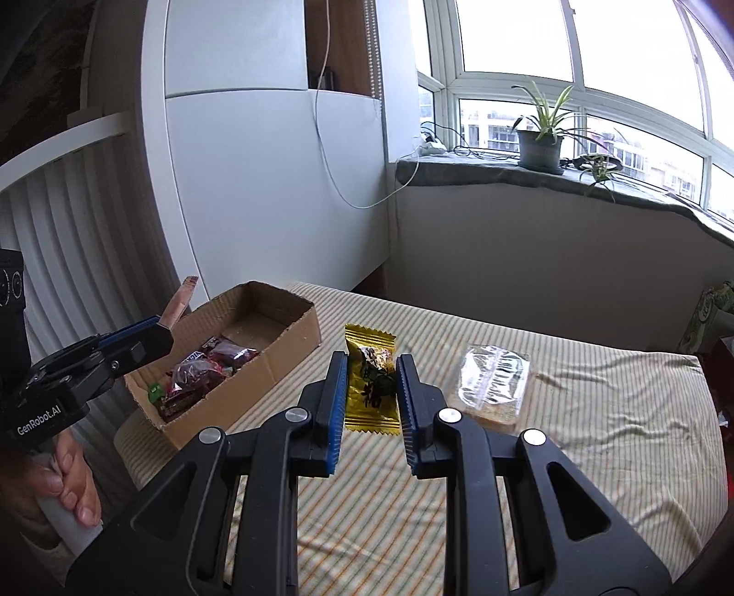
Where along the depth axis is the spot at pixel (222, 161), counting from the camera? 14.4 inches
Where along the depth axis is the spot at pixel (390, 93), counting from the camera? 27.9 inches
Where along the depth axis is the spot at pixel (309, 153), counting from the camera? 20.7 inches
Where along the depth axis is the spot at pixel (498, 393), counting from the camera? 9.6 inches
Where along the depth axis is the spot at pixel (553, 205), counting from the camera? 23.3 inches
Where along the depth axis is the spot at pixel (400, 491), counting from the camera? 8.0 inches
